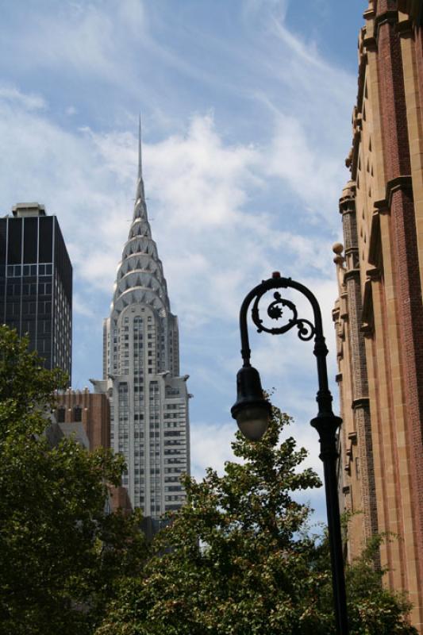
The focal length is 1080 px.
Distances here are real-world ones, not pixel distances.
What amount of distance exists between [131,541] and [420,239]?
2062 centimetres

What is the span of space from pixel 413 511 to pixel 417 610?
2535mm

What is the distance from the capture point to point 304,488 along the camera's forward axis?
3522 centimetres

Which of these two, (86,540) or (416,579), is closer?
(416,579)

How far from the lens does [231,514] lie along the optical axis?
34562 mm

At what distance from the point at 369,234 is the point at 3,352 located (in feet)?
47.8

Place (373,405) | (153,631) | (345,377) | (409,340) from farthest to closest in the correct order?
(345,377)
(373,405)
(153,631)
(409,340)

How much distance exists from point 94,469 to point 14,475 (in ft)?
13.5

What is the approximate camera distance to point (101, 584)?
37.2 meters

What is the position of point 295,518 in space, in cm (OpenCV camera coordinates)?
(265, 634, 3403)

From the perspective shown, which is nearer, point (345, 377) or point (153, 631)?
point (153, 631)

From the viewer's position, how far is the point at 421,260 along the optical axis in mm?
24547

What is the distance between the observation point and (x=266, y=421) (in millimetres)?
13734

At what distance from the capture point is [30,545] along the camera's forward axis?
3569 centimetres

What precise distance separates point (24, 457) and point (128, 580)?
17.5ft

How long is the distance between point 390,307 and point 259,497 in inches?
315

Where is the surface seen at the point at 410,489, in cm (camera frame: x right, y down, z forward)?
(522, 450, 2828)

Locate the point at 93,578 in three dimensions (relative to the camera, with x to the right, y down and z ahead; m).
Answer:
(-4.06, 8.95, 37.06)

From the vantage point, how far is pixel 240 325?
1472 cm

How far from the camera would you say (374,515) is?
41688 mm

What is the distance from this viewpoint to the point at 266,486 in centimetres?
3491

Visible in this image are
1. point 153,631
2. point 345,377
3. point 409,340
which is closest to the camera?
point 409,340

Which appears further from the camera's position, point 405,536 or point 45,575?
point 45,575
